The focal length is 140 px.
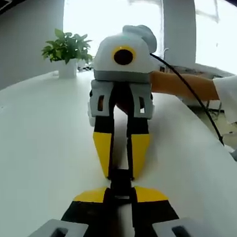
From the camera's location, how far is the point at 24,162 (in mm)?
147

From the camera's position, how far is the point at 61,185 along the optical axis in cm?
12.4

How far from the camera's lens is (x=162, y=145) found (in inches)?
7.56

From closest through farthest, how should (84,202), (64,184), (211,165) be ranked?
(84,202) → (64,184) → (211,165)

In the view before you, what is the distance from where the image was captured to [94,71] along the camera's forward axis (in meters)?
0.176

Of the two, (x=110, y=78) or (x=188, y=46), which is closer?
(x=110, y=78)

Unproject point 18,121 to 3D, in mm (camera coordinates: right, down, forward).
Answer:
(-234, 3, 261)

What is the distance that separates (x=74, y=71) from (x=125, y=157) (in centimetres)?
86.0

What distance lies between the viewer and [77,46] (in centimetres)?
82.3

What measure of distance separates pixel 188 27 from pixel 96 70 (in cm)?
259.3

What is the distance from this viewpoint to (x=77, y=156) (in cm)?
17.0

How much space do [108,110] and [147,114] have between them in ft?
0.156

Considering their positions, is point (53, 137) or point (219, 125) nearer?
point (53, 137)

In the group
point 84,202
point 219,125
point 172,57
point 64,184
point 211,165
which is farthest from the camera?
point 172,57

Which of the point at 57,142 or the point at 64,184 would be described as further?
the point at 57,142

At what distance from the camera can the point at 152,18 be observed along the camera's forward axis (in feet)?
6.139

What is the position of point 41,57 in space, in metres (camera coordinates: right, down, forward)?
(-1.410, -1.142, 2.067)

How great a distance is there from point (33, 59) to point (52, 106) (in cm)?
250.6

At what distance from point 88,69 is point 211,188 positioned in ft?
4.515

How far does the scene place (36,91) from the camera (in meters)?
0.526

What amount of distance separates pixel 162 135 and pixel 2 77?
11.292 ft

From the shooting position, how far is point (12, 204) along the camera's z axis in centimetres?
8.6

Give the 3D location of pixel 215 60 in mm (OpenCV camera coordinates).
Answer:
(1881, -1152, 1995)
